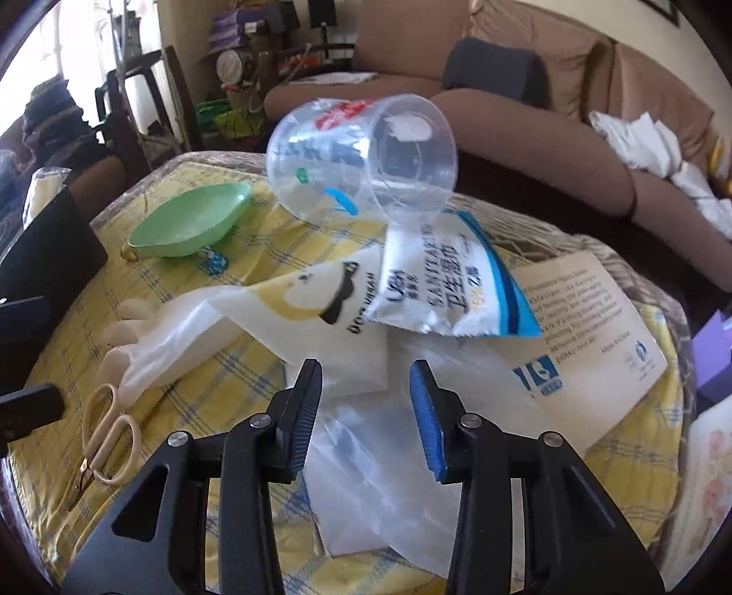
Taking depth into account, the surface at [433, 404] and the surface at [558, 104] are 1169 millimeters apart.
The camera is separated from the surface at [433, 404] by 86 millimeters.
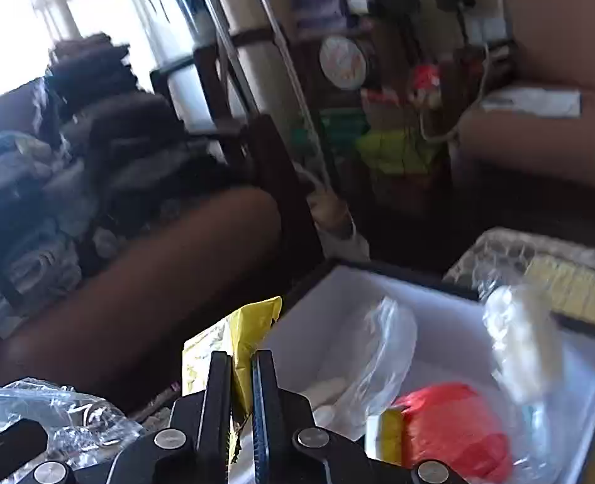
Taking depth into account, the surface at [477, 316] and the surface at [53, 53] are 1034 millimeters apart.
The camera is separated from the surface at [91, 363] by 627 millimeters.
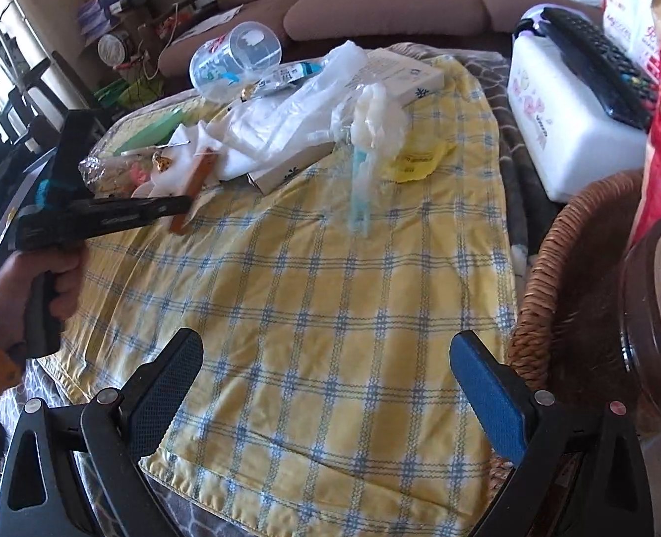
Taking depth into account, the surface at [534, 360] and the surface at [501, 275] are 102 millimeters apart.
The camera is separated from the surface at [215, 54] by 321 millimeters.
